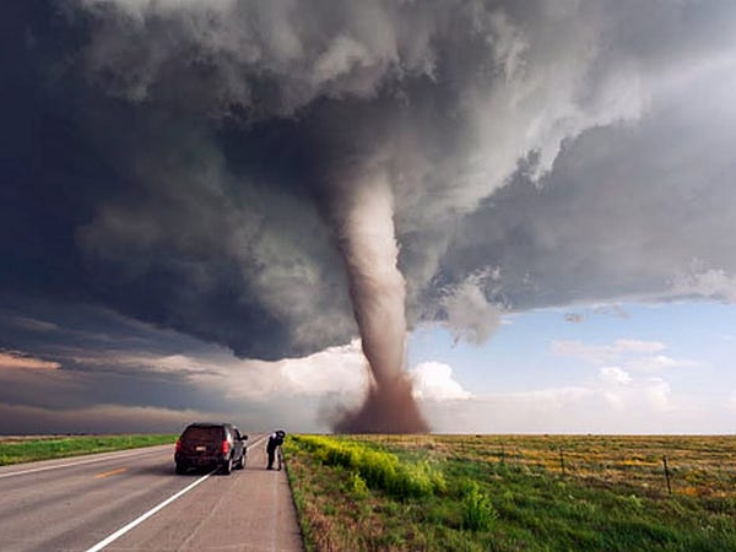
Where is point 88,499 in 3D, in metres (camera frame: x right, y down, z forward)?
(-6.64, 5.36, 13.04)

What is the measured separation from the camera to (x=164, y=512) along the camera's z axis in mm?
11326

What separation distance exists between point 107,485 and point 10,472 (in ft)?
21.2

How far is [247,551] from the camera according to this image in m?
8.01

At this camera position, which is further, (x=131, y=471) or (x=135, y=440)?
(x=135, y=440)

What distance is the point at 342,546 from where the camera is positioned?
846 cm

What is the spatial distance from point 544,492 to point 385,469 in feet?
17.8

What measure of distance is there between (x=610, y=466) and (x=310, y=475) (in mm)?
19682

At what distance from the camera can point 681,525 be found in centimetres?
1269

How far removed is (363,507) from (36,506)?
727cm

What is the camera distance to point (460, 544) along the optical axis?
31.4ft

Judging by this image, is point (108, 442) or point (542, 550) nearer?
point (542, 550)

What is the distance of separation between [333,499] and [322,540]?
630cm

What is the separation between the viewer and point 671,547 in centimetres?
1033

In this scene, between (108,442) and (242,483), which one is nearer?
(242,483)

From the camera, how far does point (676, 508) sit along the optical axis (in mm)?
15106

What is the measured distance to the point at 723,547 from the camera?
10.4 meters

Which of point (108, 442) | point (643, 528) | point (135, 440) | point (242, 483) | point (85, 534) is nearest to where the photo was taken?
point (85, 534)

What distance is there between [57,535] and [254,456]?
2812 cm

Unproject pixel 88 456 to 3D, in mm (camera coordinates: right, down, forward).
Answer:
(-16678, 10906, 32790)

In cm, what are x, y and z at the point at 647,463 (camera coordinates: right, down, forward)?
(1855, 1251, 3569)

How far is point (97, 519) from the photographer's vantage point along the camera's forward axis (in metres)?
10.3

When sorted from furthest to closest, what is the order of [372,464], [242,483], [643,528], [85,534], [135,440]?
[135,440] → [372,464] → [242,483] → [643,528] → [85,534]
